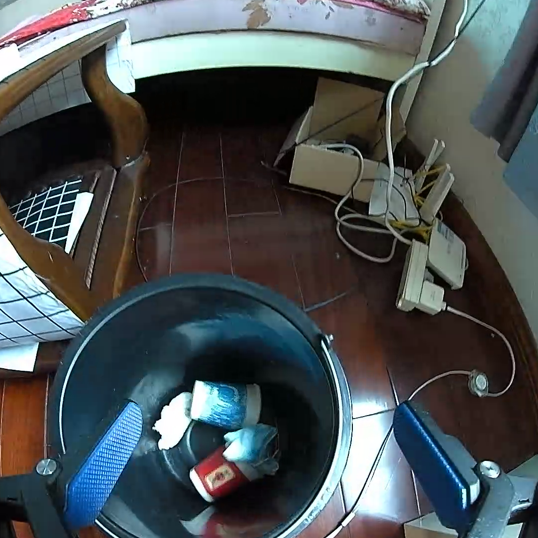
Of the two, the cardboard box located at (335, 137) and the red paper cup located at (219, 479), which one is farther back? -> cardboard box
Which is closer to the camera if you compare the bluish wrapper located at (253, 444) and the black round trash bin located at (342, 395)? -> black round trash bin
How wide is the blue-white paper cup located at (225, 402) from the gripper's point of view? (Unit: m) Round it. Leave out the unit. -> 0.06
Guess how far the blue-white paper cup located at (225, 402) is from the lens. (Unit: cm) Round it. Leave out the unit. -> 36
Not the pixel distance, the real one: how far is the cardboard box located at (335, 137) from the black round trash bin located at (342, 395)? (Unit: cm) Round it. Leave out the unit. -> 79
